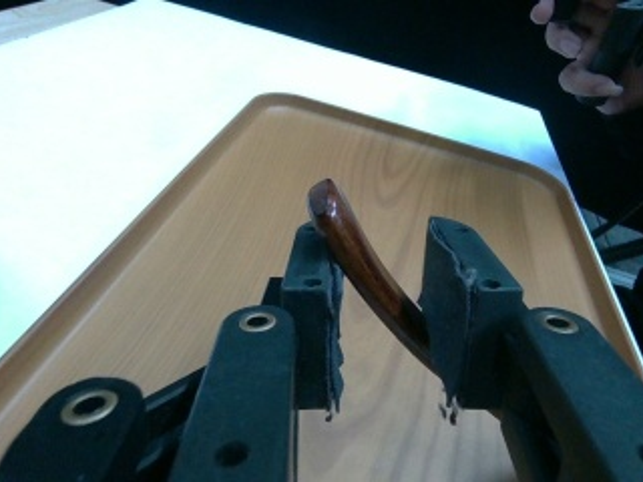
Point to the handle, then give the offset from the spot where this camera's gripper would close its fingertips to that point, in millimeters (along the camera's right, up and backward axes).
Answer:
[358, 250], offset (-7, 6, 23)

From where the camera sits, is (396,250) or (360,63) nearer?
(396,250)

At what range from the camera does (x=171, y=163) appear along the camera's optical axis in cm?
28.9

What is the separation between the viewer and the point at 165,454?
0.062 m

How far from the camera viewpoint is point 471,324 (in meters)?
0.075

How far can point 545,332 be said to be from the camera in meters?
0.066

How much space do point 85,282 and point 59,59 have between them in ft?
0.906

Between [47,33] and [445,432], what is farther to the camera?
[47,33]

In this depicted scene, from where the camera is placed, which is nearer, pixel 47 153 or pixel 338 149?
pixel 47 153

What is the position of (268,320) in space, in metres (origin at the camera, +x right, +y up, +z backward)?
(-0.009, -0.013, -0.073)

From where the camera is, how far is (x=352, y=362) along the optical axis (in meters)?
0.195

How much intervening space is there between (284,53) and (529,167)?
0.292 m

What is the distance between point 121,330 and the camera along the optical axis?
0.185 meters

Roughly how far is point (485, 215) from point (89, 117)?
0.288 meters

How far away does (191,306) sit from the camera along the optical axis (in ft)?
0.661

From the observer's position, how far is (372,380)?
18.9cm

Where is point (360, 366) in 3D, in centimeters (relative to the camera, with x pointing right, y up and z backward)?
(1.8, -5.6, -19.4)

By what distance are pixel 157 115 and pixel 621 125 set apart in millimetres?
377
